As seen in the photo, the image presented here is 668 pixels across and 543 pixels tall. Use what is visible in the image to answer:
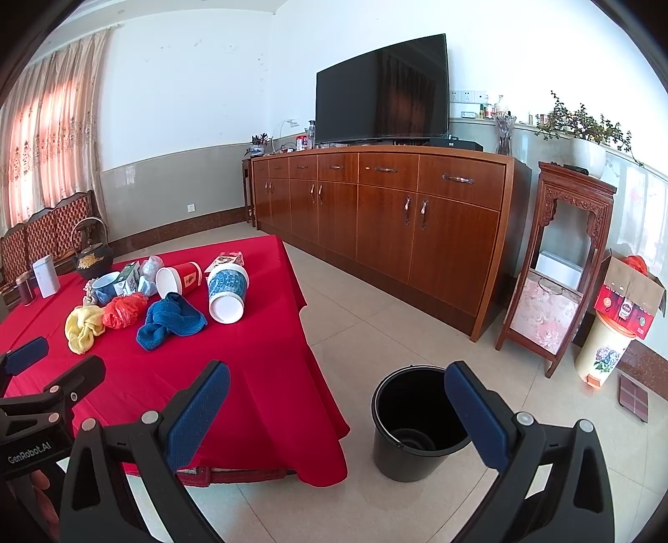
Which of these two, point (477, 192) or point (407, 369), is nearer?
point (407, 369)

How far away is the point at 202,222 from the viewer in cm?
261.0

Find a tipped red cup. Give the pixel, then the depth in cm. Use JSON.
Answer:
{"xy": [180, 280], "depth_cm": 39.9}

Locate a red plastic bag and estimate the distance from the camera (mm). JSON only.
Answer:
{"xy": [123, 311], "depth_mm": 320}

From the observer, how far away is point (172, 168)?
213.2 cm

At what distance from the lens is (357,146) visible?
1.186 m

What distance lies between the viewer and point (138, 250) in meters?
2.194

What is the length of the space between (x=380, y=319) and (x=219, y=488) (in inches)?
36.91

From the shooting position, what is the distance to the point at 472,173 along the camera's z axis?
2.595ft

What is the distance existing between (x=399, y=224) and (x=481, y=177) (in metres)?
0.463

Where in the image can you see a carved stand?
(560, 267)

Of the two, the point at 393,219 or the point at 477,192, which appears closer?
the point at 477,192

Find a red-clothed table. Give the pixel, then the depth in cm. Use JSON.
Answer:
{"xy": [267, 376], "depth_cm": 33.3}

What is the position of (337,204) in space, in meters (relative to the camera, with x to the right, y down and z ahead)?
(0.002, -0.496, 1.457)

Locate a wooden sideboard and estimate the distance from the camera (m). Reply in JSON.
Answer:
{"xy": [388, 221], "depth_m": 1.203}

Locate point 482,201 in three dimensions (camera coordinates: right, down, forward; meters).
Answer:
(0.538, -0.321, 0.802)

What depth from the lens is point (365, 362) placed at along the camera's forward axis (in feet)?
3.012

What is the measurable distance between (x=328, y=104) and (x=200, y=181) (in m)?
1.689

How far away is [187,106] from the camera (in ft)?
6.252

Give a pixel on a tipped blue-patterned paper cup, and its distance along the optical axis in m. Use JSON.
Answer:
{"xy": [225, 294], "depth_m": 0.340}

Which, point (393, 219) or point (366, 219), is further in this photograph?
point (366, 219)

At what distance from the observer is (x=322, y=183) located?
1.504 m

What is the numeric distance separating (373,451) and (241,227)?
2692 millimetres
